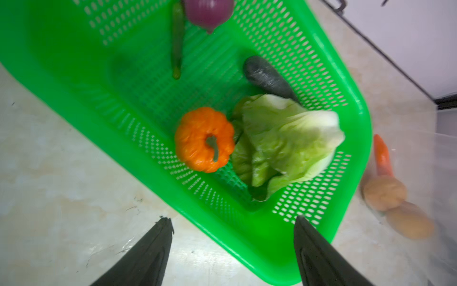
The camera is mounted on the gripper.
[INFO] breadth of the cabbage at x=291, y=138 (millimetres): 129
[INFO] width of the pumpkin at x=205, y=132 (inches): 2.8
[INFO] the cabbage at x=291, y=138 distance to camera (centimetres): 18.4
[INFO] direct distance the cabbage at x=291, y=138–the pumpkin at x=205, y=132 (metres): 0.099
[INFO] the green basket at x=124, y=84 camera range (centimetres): 20.6
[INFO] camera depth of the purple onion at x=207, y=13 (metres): 0.199
